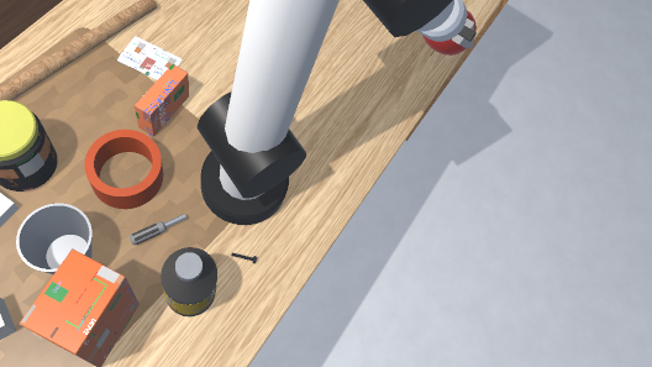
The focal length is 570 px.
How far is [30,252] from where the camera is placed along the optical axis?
2.225 feet

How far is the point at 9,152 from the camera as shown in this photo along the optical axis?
661 mm

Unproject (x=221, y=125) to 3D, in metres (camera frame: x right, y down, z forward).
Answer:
(-0.124, -0.068, 0.658)

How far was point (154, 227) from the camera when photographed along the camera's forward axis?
2.487 ft

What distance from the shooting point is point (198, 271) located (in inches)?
24.79

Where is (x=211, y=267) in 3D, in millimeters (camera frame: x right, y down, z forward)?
(-136, 98, 667)

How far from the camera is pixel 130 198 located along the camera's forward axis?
74.3 cm

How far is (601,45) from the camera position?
76.05 inches

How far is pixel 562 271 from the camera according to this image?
1.571m

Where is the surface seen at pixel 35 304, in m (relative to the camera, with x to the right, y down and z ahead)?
(-0.294, 0.122, 0.565)

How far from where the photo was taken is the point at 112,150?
78.6 cm

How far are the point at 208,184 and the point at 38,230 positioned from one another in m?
0.219

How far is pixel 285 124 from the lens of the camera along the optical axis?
60.9cm
